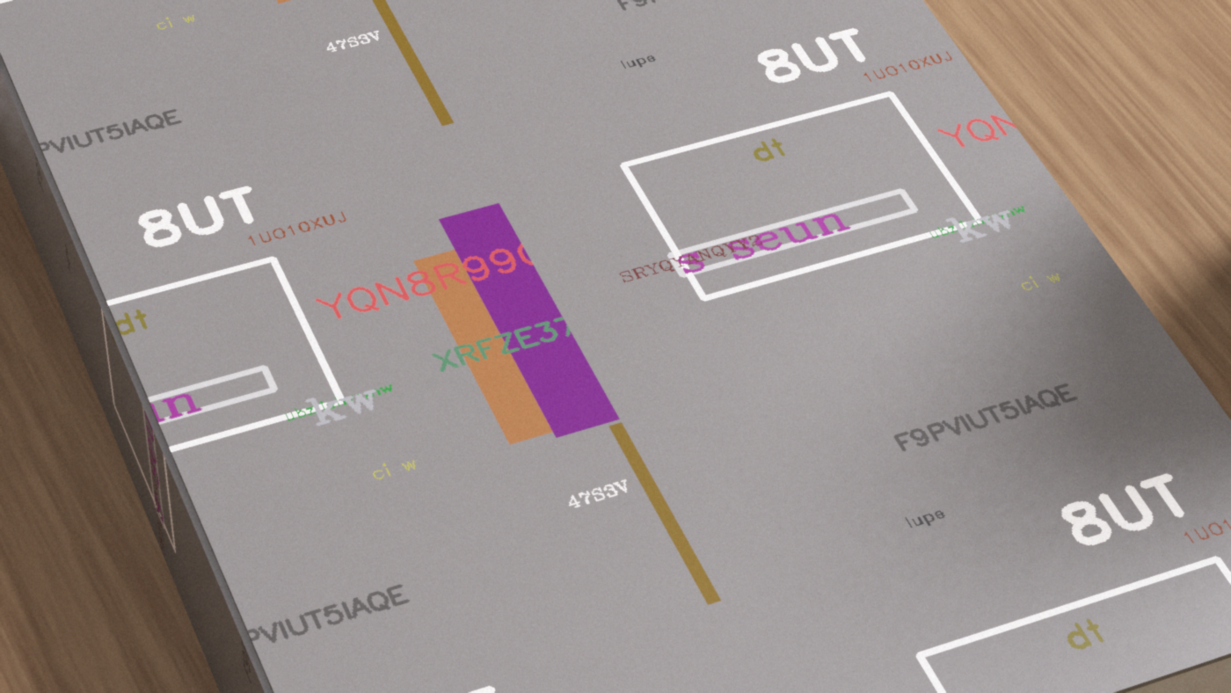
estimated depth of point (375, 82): 52.4 centimeters
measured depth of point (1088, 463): 47.0 centimeters
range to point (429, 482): 46.4 centimeters
